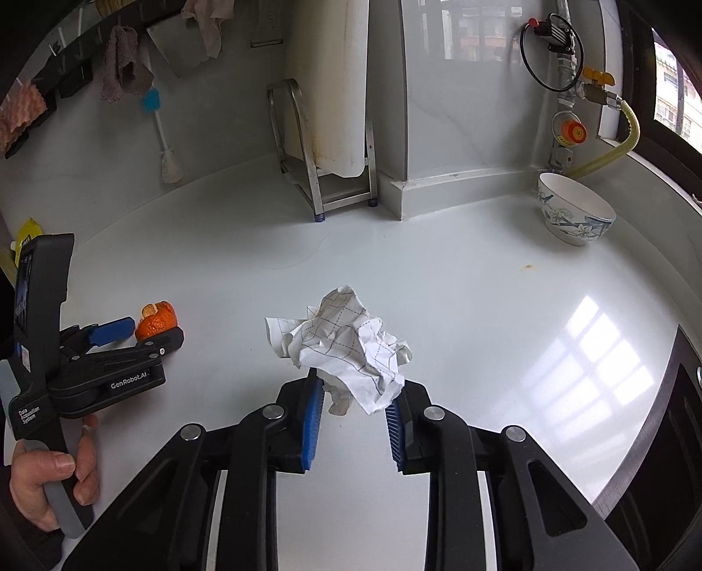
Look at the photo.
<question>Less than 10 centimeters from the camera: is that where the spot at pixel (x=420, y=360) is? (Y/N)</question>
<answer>N</answer>
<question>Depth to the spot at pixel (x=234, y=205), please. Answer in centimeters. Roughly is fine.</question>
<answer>approx. 37 centimeters</answer>
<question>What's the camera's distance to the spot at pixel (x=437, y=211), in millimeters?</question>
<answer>approx. 304 millimeters</answer>
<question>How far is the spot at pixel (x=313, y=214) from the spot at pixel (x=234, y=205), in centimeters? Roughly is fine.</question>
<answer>approx. 14 centimeters</answer>
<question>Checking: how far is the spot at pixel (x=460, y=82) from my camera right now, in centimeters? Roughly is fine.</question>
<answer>approx. 21 centimeters</answer>
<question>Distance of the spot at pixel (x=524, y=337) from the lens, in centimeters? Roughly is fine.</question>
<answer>approx. 18 centimeters</answer>
